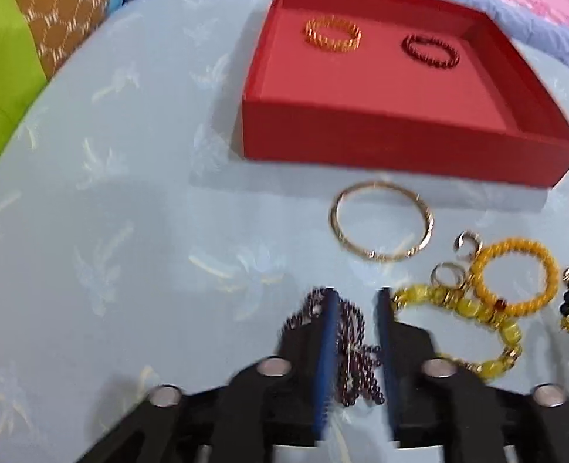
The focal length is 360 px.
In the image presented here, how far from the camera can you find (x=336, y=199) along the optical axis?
0.704 feet

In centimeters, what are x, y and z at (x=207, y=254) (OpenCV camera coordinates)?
(-4.2, 1.3, 19.2)

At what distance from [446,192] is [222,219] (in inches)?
5.73

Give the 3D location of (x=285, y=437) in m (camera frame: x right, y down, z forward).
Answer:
(-0.002, 0.043, 0.067)

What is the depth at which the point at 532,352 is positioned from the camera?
0.165 m

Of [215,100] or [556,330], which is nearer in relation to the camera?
[556,330]

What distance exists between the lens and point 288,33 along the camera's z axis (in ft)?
1.038

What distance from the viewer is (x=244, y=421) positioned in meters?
0.063

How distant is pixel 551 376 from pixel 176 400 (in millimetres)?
202

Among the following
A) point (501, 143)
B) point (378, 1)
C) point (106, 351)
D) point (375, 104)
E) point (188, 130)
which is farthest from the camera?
point (378, 1)

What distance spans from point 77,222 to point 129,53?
186 millimetres

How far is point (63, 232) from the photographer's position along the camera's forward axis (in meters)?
0.191

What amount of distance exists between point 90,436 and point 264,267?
0.131 meters

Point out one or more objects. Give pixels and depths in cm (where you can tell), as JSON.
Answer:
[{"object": "orange bead bracelet", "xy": [517, 242]}, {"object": "dark red bead bracelet", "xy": [429, 48]}, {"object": "red tray", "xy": [403, 151], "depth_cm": 20.9}, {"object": "yellow bead bracelet", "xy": [508, 334]}, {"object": "gold chain bracelet", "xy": [332, 33]}, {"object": "gold bangle", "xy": [386, 256]}]

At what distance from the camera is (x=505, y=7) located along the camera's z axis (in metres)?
0.389

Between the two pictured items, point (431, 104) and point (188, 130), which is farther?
point (431, 104)

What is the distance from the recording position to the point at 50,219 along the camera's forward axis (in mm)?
195

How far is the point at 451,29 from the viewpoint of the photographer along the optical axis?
34.2 centimetres
